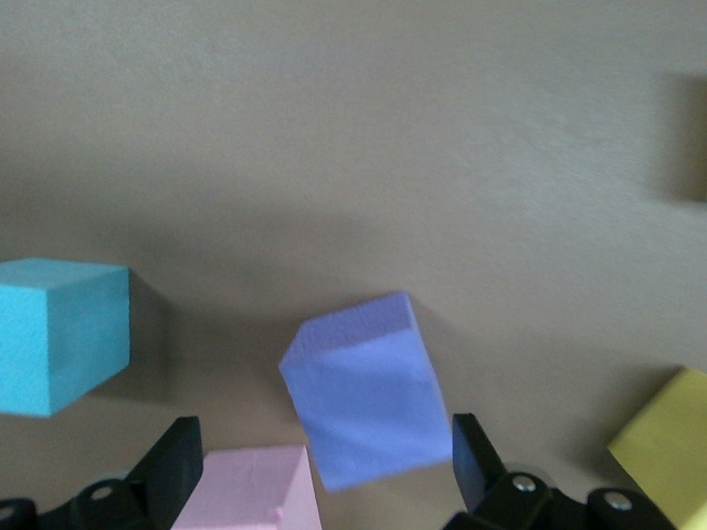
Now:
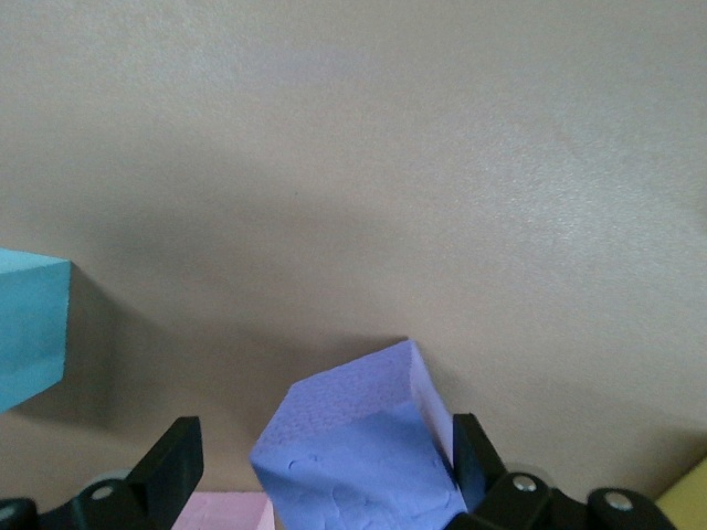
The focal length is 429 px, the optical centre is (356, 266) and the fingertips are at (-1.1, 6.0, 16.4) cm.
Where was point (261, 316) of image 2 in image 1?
[282, 302]
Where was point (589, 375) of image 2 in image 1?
[560, 326]
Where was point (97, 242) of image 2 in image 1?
[148, 251]
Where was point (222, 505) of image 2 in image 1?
[266, 455]
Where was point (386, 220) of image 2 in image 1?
[379, 211]
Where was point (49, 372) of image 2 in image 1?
[117, 359]
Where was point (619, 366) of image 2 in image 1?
[585, 317]
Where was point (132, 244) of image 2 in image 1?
[175, 250]
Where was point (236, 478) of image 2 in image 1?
[276, 434]
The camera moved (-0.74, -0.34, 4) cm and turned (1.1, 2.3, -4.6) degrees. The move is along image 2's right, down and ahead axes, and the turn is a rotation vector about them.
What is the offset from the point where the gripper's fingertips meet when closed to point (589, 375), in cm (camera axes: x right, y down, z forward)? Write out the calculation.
Same point in image 1: (560, 326)
Lens distortion: small
With the camera's turn undone = (560, 326) rotated by (-1.1, -2.3, 4.6) degrees = (534, 349)
Shift in x = 534 - 589 = -55 px
Pixels from centre = 534 - 356 = 178 px
Depth = (focal length * move right - pixels from centre * move ahead) / shift = (429 * (-0.74) - 178 * 4) / (-55) = (-317.46 - 712) / (-55) = -1029.46 / (-55) = 18.7 cm
Right of the camera: about 10.3 cm
Down from the camera: about 4.8 cm
Offset = (right, down, depth) - fingertips = (10.3, 4.8, 18.7) - (-1.1, 6.0, 16.4) = (11.4, -1.2, 2.3) cm
Between the fingers? no
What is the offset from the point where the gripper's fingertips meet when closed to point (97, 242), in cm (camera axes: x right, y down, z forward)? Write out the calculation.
Same point in image 1: (148, 251)
Lens distortion: small
With the camera's turn undone = (148, 251) rotated by (-1.1, -2.3, 4.6) degrees = (128, 241)
Shift in x = 128 - 97 = 31 px
Pixels from centre = 128 - 356 = -228 px
Depth = (focal length * move right - pixels from centre * move ahead) / shift = (429 * (-0.74) - (-228) * 4) / 31 = (-317.46 - (-912)) / 31 = 594.54 / 31 = 19.2 cm
Right of the camera = (x - centre x) * depth / focal length = (97 - 356) * 19.2 / 429 = -11.6 cm
Down from the camera = (y - centre y) * depth / focal length = (242 - 266) * 19.2 / 429 = -1.1 cm
Offset = (right, down, depth) - fingertips = (-11.6, -1.1, 19.2) - (-1.1, 6.0, 16.4) = (-10.5, -7.1, 2.8) cm
Between the fingers? no
